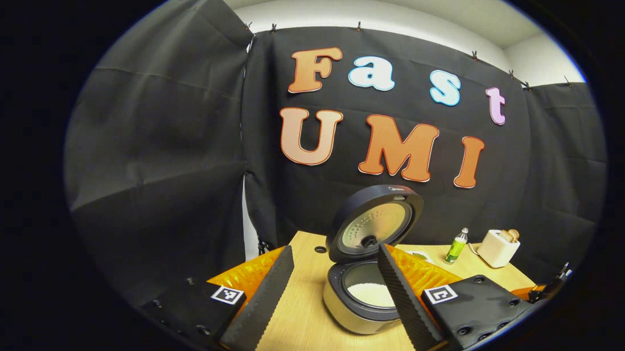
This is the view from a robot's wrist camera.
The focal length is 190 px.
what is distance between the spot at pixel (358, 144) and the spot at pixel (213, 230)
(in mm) 861 millimetres
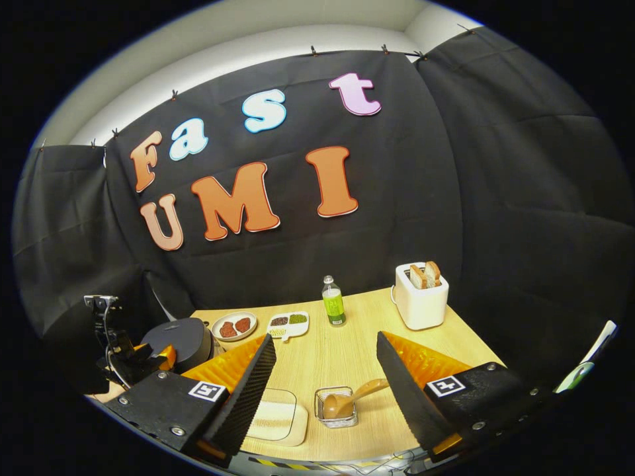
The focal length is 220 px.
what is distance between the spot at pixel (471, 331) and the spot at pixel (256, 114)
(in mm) 1176 millimetres
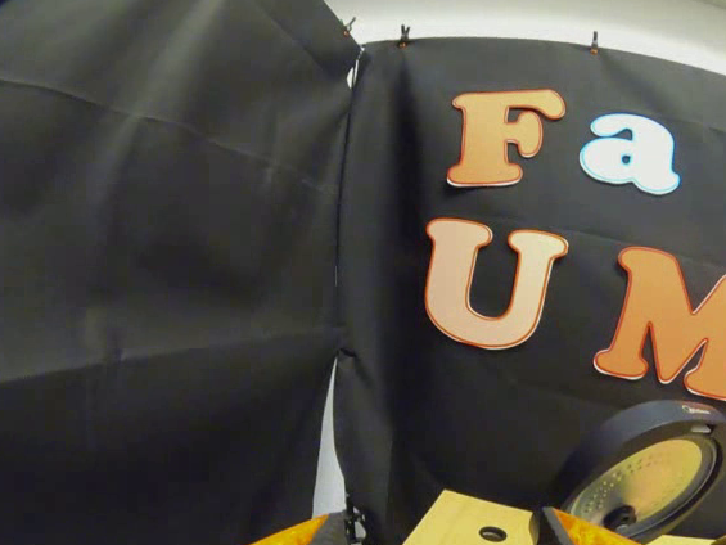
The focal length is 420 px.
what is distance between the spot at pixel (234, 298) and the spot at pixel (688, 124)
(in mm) 1109 millimetres
